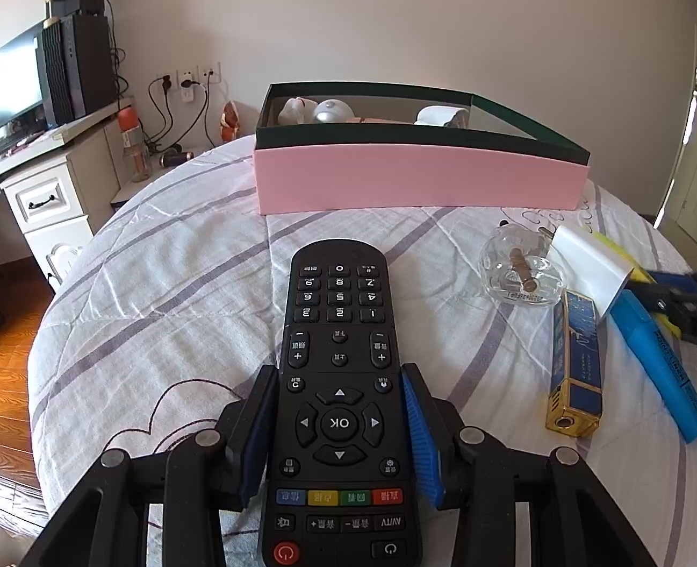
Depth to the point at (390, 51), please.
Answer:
I'd say 1085 millimeters.
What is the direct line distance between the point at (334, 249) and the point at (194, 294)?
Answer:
Looks like 72 millimeters.
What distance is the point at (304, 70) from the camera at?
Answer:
I'd estimate 1077 millimeters.
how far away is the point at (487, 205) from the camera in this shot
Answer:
I'd estimate 238 millimeters.
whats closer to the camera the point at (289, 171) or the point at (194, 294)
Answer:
Pretty sure it's the point at (194, 294).
